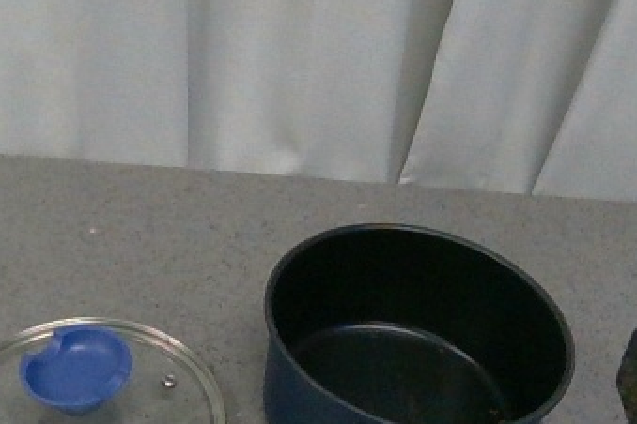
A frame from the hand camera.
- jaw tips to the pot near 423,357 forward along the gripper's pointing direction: 306mm.
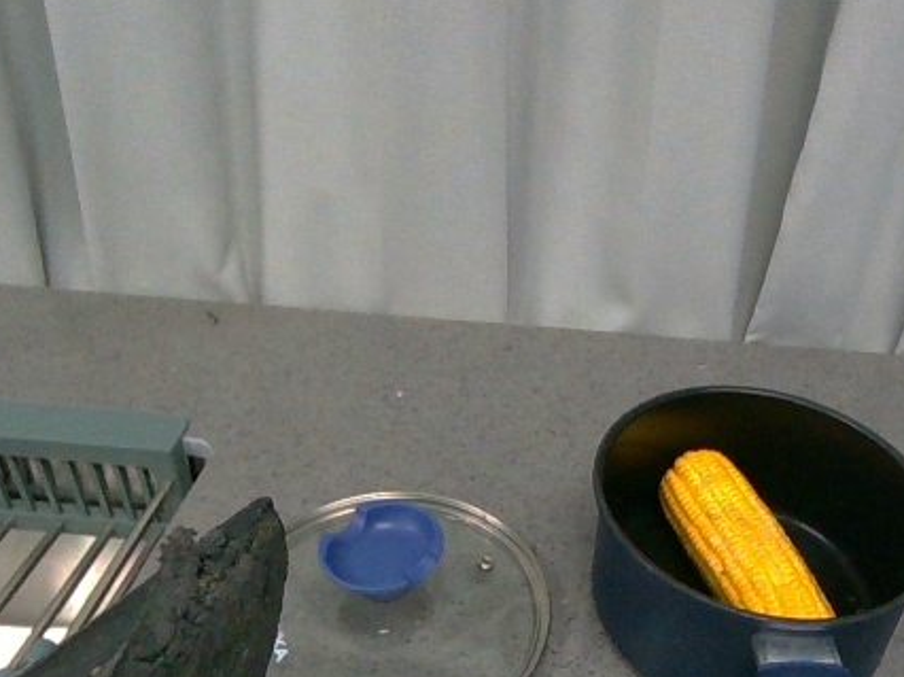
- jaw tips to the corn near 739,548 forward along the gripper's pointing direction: 242mm.
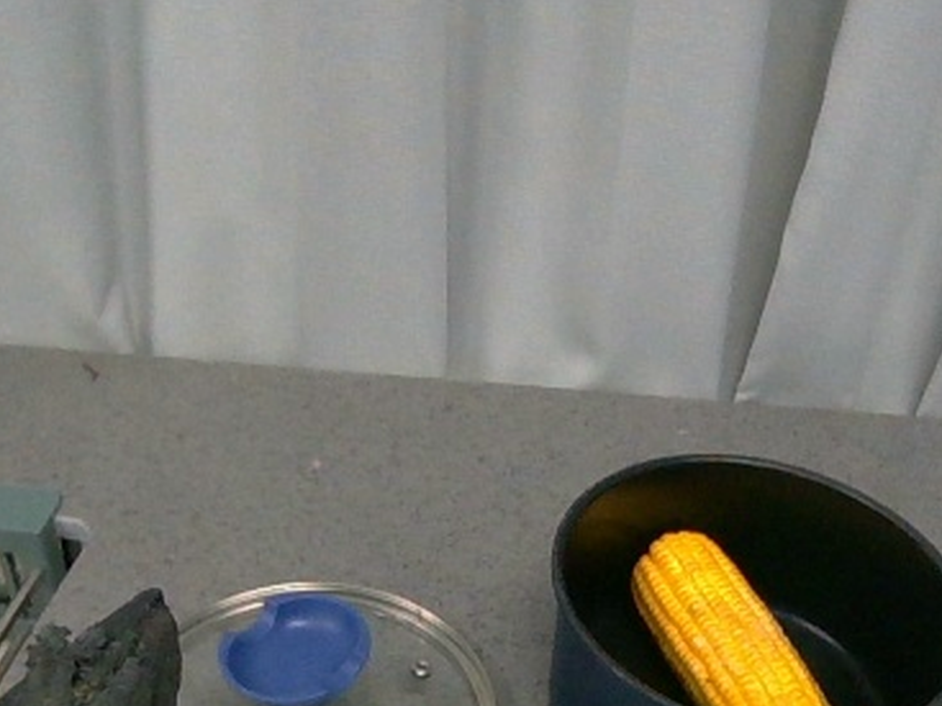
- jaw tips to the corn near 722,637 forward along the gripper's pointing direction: 249mm.
